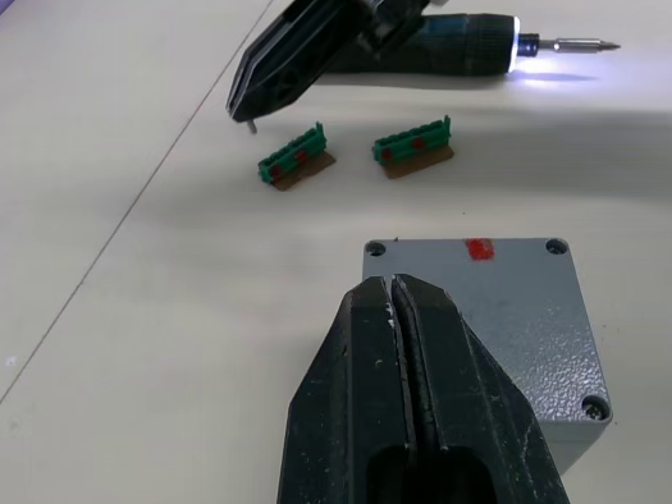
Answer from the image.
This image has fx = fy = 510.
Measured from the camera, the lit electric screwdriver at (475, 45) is 32.2cm away.
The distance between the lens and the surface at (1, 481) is 21.9cm.
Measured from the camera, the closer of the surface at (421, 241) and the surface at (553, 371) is the surface at (553, 371).
